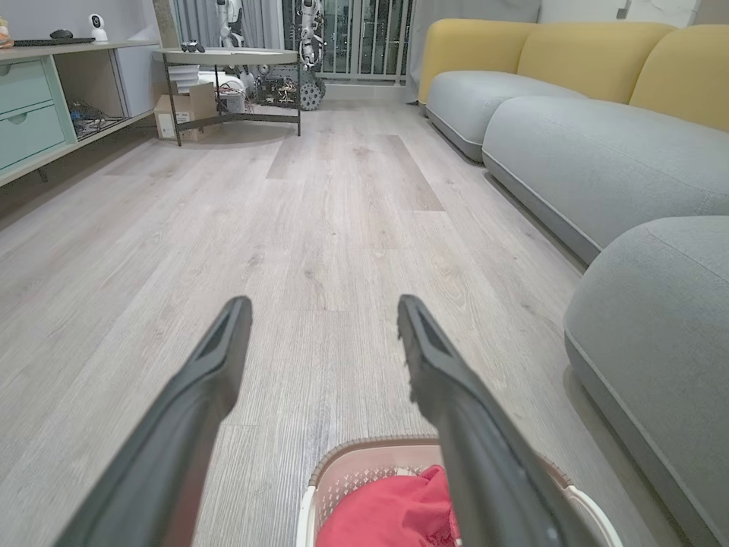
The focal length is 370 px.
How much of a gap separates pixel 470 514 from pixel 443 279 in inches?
39.80

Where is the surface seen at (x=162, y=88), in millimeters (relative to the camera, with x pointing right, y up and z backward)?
(-1181, 1082, -2012)

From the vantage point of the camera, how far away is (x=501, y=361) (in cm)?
80.9

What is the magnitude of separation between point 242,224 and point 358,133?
58.08 inches

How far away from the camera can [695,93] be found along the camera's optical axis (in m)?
1.370

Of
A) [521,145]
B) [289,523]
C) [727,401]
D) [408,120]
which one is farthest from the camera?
[408,120]

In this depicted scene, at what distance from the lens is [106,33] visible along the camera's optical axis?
80.30 inches

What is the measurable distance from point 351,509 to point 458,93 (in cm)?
222.1

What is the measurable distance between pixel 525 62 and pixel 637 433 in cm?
276.0

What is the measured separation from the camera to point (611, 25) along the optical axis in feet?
6.029

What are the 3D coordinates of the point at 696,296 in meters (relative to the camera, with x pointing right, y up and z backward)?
(0.418, -0.029, -0.485)

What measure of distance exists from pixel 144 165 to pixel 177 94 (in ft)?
1.649

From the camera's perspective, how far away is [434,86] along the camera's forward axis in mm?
2641

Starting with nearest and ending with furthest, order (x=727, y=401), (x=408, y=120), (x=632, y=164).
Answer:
(x=727, y=401) → (x=632, y=164) → (x=408, y=120)

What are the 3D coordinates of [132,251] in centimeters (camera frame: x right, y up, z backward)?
(-71.0, 6.9, -106.9)

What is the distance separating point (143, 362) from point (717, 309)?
92.5cm

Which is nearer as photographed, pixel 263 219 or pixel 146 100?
pixel 263 219

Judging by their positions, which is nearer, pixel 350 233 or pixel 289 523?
pixel 289 523

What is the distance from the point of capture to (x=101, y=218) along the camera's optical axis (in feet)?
4.055

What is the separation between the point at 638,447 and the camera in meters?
0.556

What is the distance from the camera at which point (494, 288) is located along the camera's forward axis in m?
1.036

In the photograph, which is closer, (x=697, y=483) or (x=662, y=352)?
(x=697, y=483)

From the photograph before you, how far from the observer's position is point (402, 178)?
1755 millimetres
